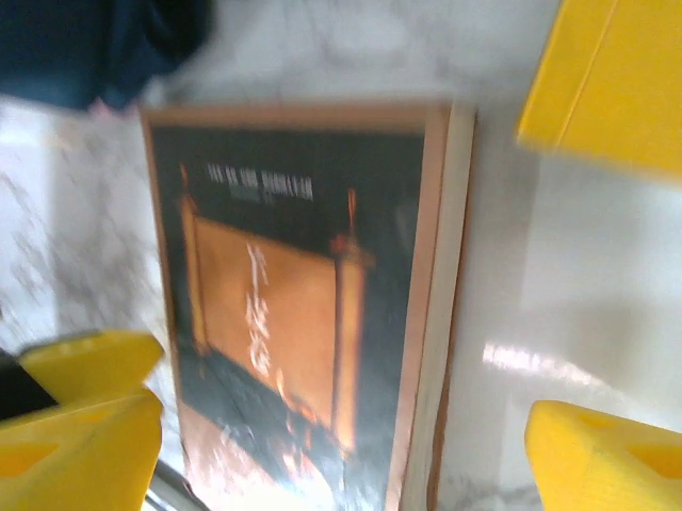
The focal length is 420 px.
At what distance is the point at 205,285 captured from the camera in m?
0.178

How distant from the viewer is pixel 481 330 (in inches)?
4.72

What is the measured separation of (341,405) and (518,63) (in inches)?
4.26

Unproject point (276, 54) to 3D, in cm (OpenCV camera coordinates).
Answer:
(-2.2, -7.0, 14.3)

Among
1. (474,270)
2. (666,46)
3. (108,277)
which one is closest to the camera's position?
(666,46)

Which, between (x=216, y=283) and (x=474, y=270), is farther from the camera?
(x=216, y=283)

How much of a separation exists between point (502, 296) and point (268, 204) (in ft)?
0.254

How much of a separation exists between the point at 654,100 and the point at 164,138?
6.42 inches

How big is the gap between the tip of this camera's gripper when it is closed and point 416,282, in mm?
37

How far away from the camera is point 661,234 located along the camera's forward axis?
0.293ft

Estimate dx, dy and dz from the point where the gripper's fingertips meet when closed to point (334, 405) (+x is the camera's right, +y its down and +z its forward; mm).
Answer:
(-3, 12, 44)

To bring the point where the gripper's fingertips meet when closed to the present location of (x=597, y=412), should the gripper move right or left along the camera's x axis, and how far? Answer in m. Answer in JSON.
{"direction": "right", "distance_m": 0.050}

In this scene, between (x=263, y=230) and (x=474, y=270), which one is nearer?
(x=474, y=270)

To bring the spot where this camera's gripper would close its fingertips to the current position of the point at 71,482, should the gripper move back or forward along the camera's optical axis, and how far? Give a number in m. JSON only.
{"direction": "back", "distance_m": 0.027}

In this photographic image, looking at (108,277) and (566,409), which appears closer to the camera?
(566,409)

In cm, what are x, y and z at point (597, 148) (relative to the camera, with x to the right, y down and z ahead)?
(5.0, -2.1, 8.1)

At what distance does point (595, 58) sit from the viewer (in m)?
0.078

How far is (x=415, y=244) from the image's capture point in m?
0.104

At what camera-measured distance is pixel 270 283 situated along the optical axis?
0.482ft

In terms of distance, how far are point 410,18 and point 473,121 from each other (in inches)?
1.32

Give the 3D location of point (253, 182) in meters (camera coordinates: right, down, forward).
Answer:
(-0.030, -0.026, 0.141)

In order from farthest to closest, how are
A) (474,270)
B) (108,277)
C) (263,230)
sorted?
(108,277) > (263,230) > (474,270)

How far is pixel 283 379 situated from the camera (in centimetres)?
15.3

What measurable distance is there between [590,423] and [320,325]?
0.254 feet

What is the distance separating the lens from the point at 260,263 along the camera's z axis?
148mm

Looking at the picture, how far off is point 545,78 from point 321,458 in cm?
13.3

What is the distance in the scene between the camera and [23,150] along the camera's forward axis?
319 millimetres
